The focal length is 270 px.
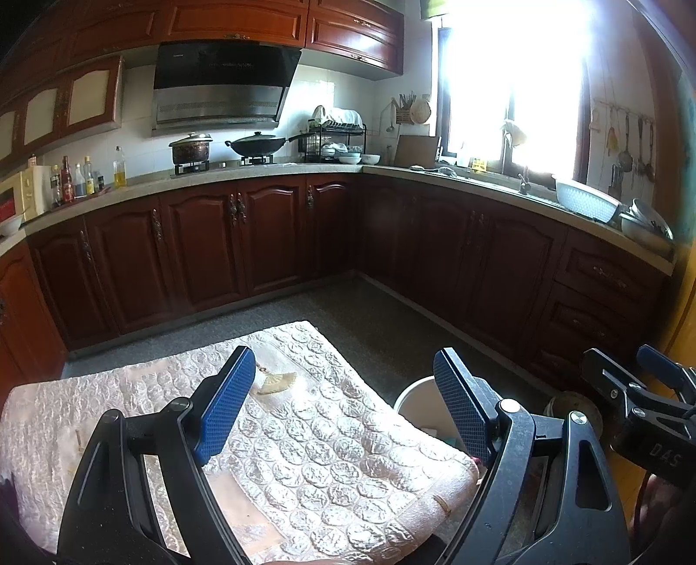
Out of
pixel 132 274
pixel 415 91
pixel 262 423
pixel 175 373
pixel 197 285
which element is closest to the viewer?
pixel 262 423

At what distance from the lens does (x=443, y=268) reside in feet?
4.373

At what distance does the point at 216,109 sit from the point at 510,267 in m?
1.912

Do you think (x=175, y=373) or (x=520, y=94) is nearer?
(x=175, y=373)

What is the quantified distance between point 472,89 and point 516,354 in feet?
5.806

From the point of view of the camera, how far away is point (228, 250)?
1.327 m

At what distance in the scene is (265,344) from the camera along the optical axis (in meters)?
0.497

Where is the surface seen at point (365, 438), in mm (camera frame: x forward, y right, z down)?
(317, 28, 207)

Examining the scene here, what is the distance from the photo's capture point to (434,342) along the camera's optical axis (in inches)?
52.87

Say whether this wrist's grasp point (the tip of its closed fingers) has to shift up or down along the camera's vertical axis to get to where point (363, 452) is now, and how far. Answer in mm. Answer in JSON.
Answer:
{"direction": "down", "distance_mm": 184}

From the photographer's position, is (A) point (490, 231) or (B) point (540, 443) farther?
(A) point (490, 231)

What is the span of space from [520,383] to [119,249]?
6.647 feet

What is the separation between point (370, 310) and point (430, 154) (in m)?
1.220

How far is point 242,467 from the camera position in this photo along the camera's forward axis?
271 millimetres

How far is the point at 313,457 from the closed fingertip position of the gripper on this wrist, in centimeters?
25.9

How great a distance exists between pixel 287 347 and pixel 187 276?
1.031m

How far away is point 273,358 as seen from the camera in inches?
18.28

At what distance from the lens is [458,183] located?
111.5cm

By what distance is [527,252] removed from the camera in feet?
3.058

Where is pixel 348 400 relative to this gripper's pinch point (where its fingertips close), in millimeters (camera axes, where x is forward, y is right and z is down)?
(257, 6, 144)

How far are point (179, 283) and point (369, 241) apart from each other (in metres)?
1.189

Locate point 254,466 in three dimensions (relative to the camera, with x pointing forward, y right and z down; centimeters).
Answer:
(27.5, -11.7, 23.5)

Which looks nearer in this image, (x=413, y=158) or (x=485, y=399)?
(x=485, y=399)

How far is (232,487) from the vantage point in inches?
9.43

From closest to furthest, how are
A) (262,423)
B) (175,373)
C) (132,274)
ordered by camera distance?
(262,423) → (175,373) → (132,274)

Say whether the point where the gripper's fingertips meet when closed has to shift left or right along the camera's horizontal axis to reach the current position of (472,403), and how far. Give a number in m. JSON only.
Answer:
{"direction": "right", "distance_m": 0.045}

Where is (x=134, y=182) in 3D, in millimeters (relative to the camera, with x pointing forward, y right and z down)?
(1163, -1263, -612)
